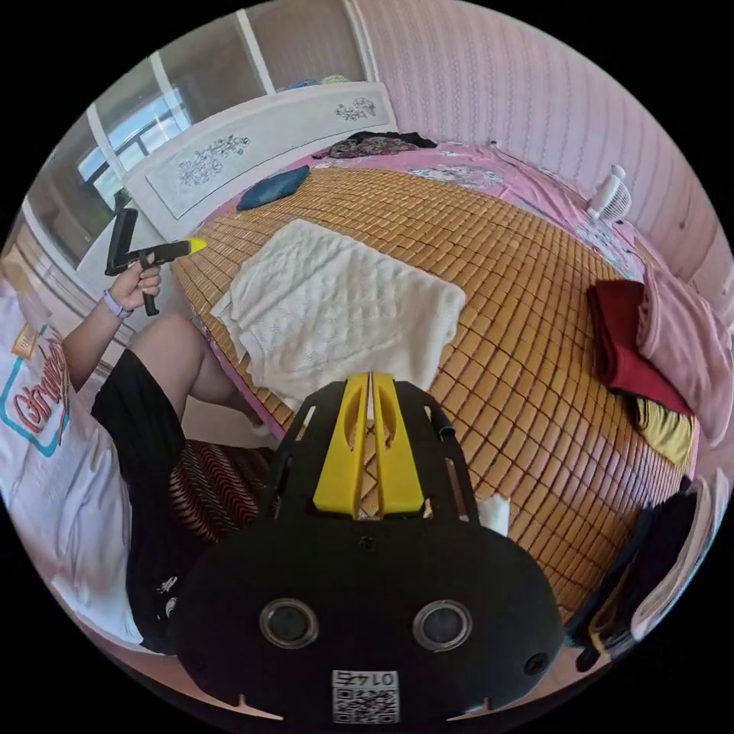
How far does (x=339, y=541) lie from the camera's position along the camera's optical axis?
0.044 meters

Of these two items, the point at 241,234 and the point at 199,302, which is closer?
the point at 199,302

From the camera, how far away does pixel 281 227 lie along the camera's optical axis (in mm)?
481

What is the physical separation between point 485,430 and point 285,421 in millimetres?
251

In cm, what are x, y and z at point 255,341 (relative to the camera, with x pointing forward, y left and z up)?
(31.1, 17.9, 5.1)

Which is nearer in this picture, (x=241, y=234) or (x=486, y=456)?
(x=486, y=456)

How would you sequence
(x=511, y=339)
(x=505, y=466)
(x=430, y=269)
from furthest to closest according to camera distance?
(x=430, y=269) > (x=511, y=339) > (x=505, y=466)

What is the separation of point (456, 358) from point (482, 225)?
374mm

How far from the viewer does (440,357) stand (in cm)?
27.2

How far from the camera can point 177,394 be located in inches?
13.13

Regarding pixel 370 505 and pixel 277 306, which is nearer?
pixel 370 505

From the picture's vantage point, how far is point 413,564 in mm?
39

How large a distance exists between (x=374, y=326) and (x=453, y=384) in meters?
0.129

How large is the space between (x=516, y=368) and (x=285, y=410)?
315mm

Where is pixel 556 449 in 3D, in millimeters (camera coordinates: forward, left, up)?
(202, -239, -97)

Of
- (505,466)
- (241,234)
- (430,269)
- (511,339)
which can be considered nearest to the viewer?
(505,466)

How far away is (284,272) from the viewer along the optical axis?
370mm

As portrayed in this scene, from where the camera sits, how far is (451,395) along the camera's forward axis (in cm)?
25.1

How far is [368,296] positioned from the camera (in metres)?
0.314

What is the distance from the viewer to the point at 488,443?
222 millimetres

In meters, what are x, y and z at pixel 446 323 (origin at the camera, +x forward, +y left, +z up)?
(0.269, -0.103, 0.066)

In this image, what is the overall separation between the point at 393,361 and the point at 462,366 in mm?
91
